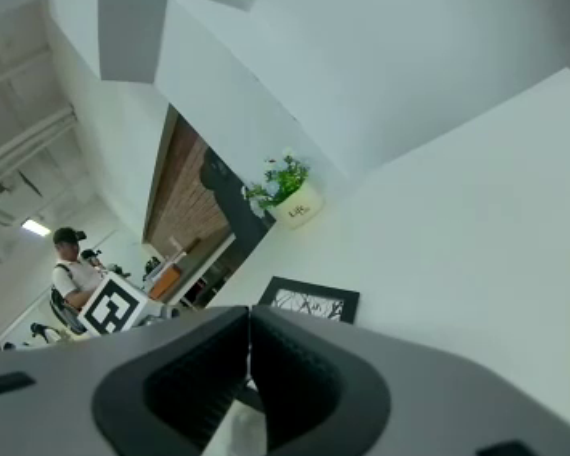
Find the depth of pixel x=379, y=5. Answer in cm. It's roughly 40.6 cm from the lens.
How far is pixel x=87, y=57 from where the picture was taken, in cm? Around 59.9 cm.
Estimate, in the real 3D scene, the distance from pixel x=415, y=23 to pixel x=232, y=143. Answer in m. 0.636 m
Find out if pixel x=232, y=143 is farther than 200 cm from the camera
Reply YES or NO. NO.
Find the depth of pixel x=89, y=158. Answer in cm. Looks like 289.2 cm.
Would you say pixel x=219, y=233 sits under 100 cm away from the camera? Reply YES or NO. NO.
